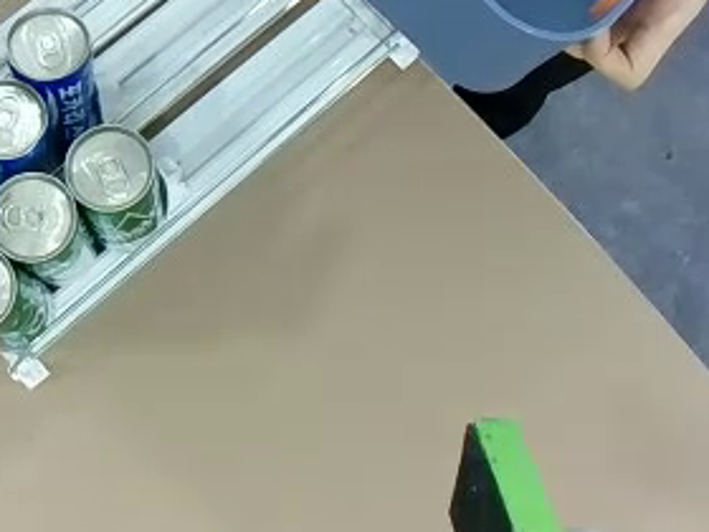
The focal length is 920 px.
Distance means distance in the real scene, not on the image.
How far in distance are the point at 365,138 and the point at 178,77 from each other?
0.146 meters

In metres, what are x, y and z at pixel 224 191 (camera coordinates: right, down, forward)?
(-0.093, -0.053, 0.644)

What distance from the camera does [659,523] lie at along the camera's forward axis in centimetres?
66.6

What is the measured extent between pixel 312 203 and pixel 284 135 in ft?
0.176

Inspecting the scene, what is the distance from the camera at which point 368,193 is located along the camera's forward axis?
666mm

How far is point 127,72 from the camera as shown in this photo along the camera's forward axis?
2.117ft

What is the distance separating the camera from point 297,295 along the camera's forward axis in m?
0.648

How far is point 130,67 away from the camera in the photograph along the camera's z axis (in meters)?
0.646

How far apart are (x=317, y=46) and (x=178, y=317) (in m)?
0.227

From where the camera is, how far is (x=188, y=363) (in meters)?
0.629

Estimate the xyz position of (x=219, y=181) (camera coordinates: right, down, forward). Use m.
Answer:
(-0.096, -0.060, 0.644)

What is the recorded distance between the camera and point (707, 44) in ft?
5.879

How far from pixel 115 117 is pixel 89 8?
9.2cm

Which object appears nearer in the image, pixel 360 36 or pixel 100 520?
pixel 100 520

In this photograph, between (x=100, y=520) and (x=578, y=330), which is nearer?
(x=100, y=520)

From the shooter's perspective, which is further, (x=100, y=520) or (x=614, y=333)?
(x=614, y=333)

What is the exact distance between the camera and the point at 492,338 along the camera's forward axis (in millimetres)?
665

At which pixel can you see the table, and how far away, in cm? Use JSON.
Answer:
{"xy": [403, 388], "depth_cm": 65.0}
